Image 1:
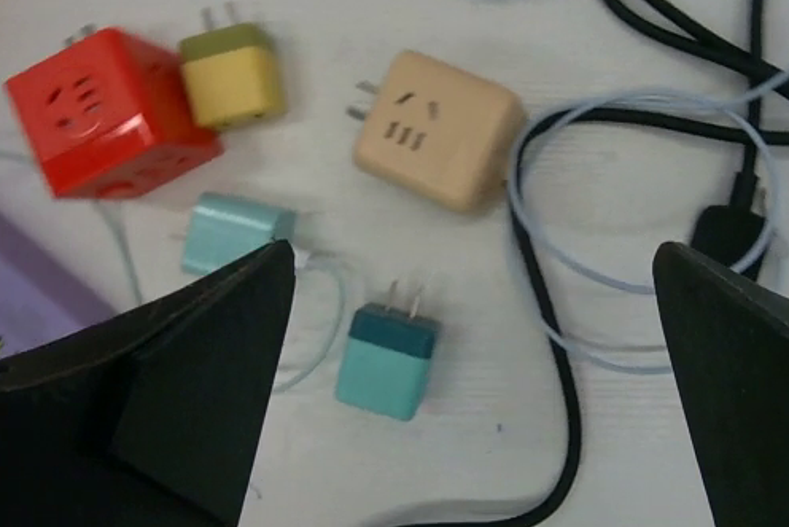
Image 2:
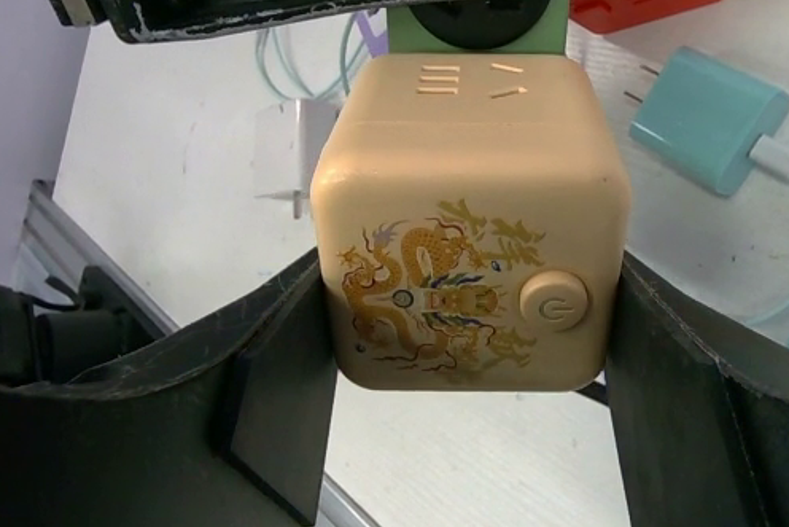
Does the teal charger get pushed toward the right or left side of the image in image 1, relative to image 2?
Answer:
Left.
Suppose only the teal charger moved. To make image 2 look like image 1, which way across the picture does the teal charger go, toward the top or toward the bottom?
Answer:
Toward the bottom.
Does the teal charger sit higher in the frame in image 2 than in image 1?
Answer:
Yes.
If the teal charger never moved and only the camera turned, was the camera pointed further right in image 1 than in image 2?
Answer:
Yes.
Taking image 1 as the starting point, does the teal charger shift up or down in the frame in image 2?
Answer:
Up.
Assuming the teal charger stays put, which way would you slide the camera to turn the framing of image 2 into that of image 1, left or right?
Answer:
Right.
